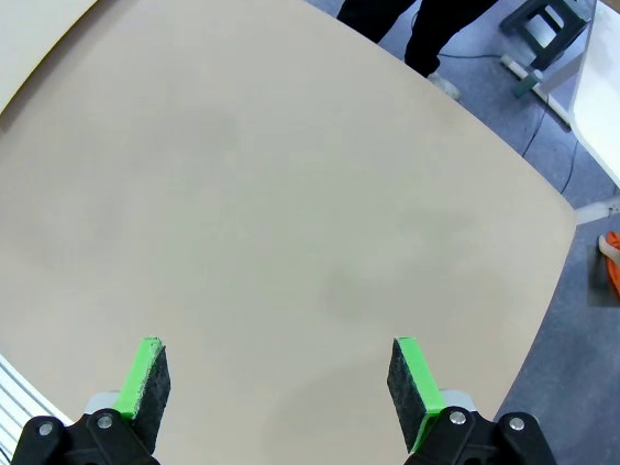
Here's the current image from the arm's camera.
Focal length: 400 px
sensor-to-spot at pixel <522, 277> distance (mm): 472
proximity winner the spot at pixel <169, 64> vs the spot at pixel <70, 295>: spot at pixel <70, 295>
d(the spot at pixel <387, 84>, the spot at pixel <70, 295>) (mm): 457
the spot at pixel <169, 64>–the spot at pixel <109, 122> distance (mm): 102
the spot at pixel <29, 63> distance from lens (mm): 352
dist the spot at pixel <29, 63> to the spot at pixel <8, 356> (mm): 341
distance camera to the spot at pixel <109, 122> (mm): 411
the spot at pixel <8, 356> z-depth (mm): 348
